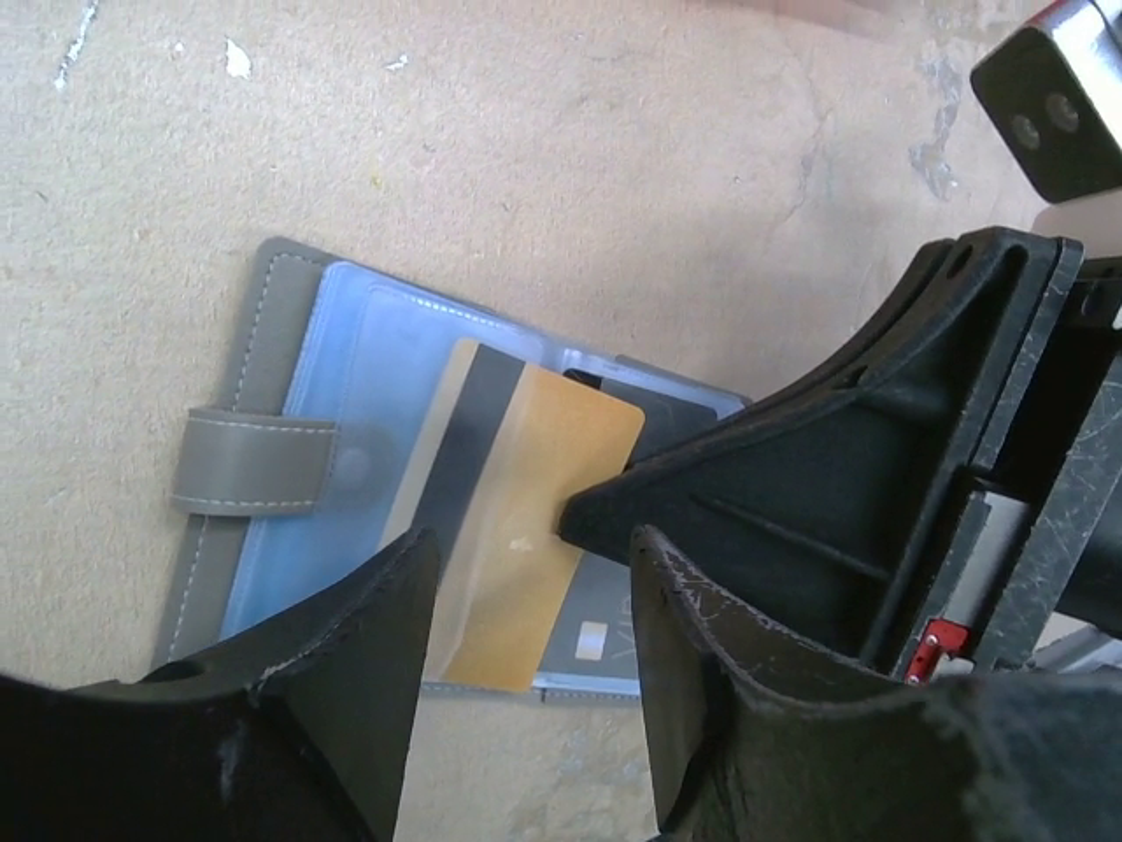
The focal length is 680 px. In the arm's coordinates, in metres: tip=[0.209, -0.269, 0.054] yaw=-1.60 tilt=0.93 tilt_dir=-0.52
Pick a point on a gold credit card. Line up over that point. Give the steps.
Gold credit card: at (509, 527)
Spot straight below the gripper: (472, 520)
Offset right in the picture ~ 0.010 m
Offset up in the picture ~ -0.003 m
Picture right, in the arm's axes = (cos(yaw), sin(yaw)) = (cos(-1.60), sin(-1.60)) = (-0.029, -1.000)
Picture up, in the arm's axes = (-sin(yaw), cos(yaw)) = (1.000, -0.029)
Move = offset right * picture right + offset up * picture up = 0.010 * (-0.029, -1.000) + (-0.003) * (1.000, -0.029) = (-0.003, -0.010) m
Target = tip + move = (0.209, -0.269) + (-0.003, -0.010) = (0.206, -0.279) m
Distance to move = sqrt((-0.003)**2 + (-0.010)**2) = 0.010 m
Lined up before the move (within 0.02 m)? 0.010 < 0.02, so yes
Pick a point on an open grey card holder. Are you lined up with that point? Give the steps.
Open grey card holder: at (298, 378)
Spot straight below the gripper: (472, 520)
Offset right in the picture ~ -0.040 m
Offset up in the picture ~ 0.035 m
Picture right, in the arm's axes = (cos(yaw), sin(yaw)) = (cos(-1.60), sin(-1.60)) = (-0.029, -1.000)
Picture up, in the arm's axes = (-sin(yaw), cos(yaw)) = (1.000, -0.029)
Move = offset right * picture right + offset up * picture up = -0.040 * (-0.029, -1.000) + 0.035 * (1.000, -0.029) = (0.036, 0.039) m
Target = tip + move = (0.209, -0.269) + (0.036, 0.039) = (0.245, -0.230) m
Distance to move = sqrt(0.036**2 + 0.039**2) = 0.053 m
Lined up (within 0.02 m)? 0.053 >= 0.02, so no
